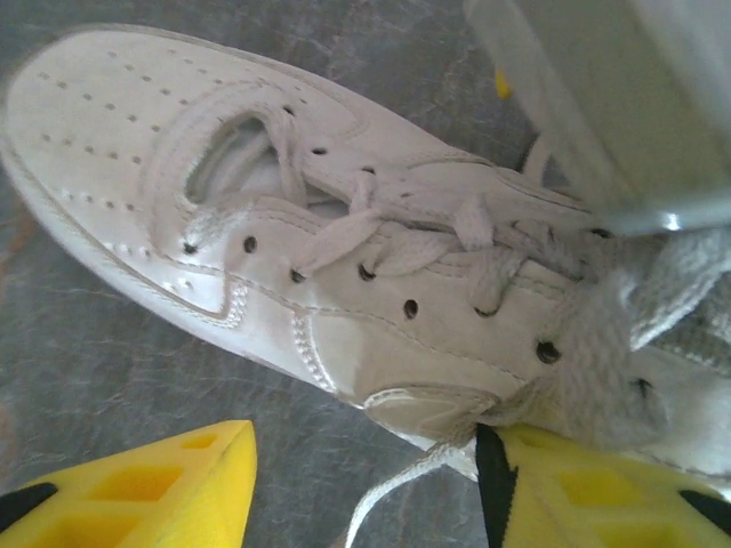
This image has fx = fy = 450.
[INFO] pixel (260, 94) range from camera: 116 millimetres
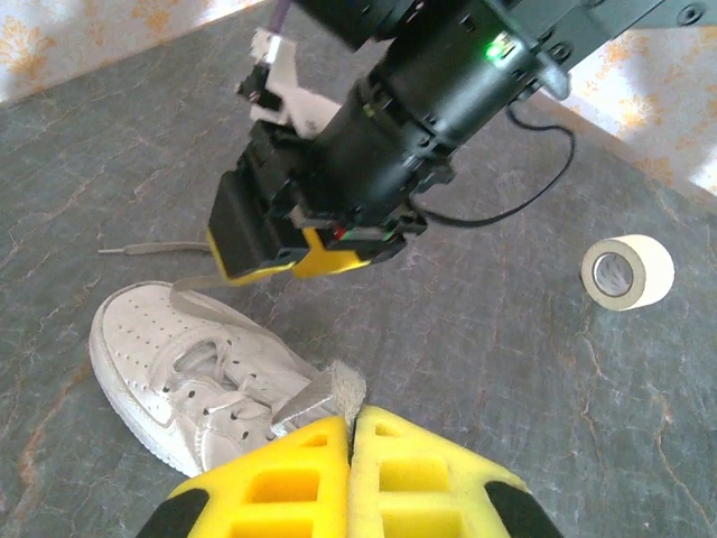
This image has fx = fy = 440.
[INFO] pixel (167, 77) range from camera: 462 millimetres
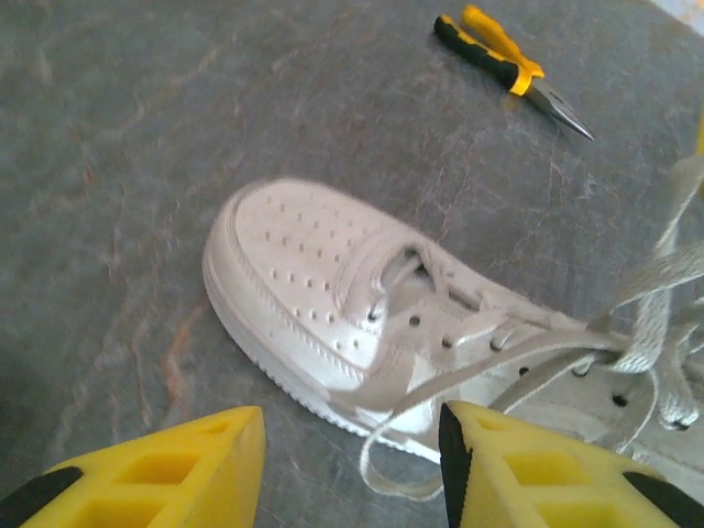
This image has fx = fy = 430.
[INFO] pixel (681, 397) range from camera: 113 millimetres
